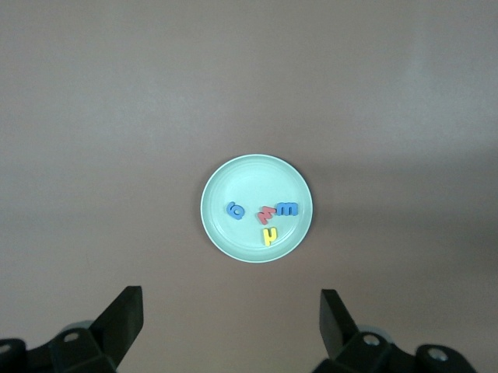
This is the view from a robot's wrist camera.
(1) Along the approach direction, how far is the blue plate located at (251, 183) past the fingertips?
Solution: Around 39.3cm
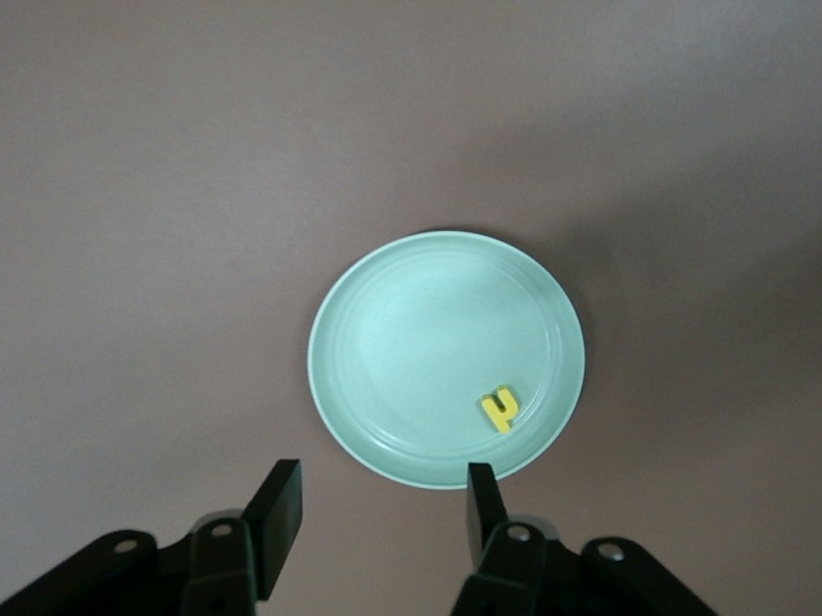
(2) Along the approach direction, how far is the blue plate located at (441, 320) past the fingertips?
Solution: Around 21.3cm
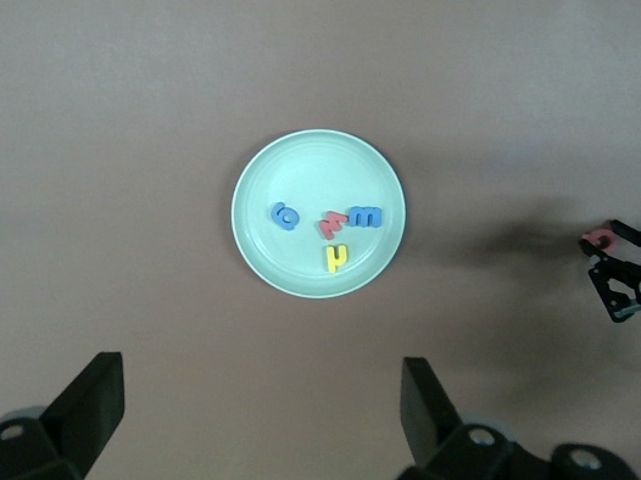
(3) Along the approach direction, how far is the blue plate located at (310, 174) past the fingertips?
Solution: Around 39.8cm
